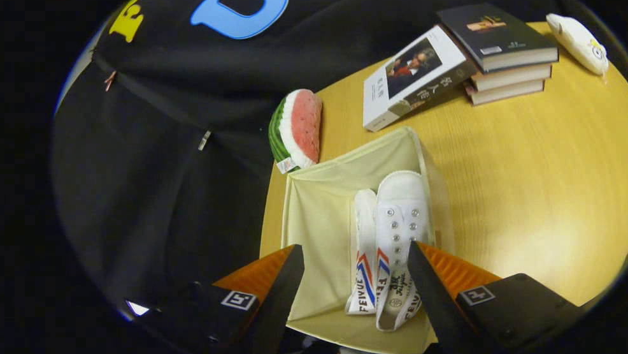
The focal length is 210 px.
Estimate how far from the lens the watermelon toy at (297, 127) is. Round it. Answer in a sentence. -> In this image, the depth of the watermelon toy at (297, 127) is roughly 54 centimeters.
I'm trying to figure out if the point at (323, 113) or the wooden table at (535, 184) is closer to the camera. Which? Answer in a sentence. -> Of the point at (323, 113) and the wooden table at (535, 184), the one in front from the camera's view is the wooden table at (535, 184).
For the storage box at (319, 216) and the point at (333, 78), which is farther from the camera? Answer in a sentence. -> Between the storage box at (319, 216) and the point at (333, 78), the object deeper in the scene is the point at (333, 78).
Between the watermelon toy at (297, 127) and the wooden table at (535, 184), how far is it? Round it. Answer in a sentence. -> The direct distance between the wooden table at (535, 184) and the watermelon toy at (297, 127) works out to 55 centimeters.
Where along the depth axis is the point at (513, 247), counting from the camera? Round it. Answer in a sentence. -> From where the picture was taken, the point at (513, 247) is about 18 centimeters away.
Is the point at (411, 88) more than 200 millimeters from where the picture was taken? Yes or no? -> Yes
